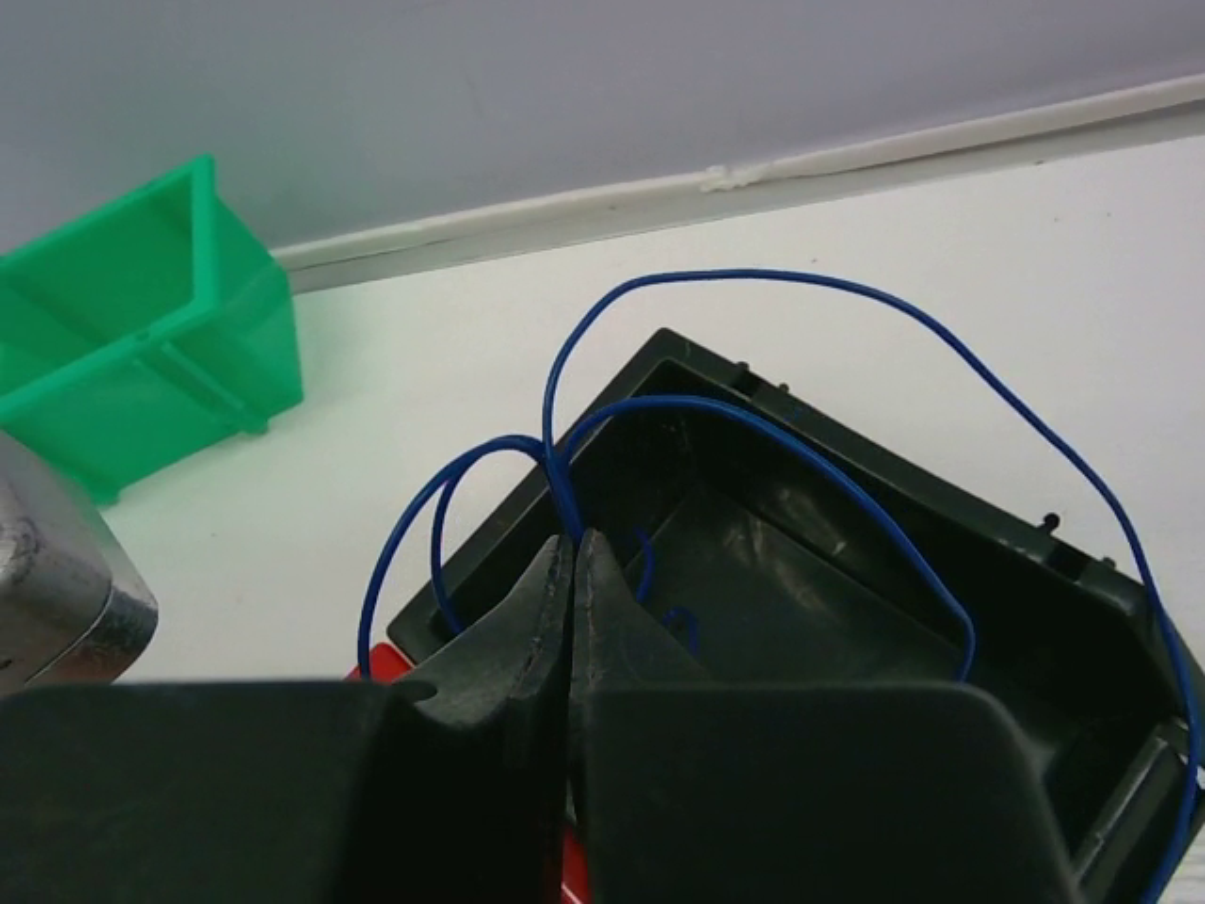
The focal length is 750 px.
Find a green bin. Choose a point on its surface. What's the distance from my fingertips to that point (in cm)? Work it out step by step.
Where the fingertips would meet: at (579, 553), depth ≈ 14.9 cm
Green bin: at (147, 334), depth ≈ 31.1 cm
Forward = object depth - fingertip depth = 31.1 - 14.9 = 16.2 cm
Right of the fingertips ≈ -18.8 cm
Down from the fingertips ≈ -7.1 cm
Distance = sqrt(forward^2 + right^2 + down^2) = sqrt(16.2^2 + (-18.8)^2 + (-7.1)^2) = 25.8 cm
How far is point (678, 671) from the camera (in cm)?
8.2
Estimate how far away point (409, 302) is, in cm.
39.4
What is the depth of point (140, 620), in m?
0.093
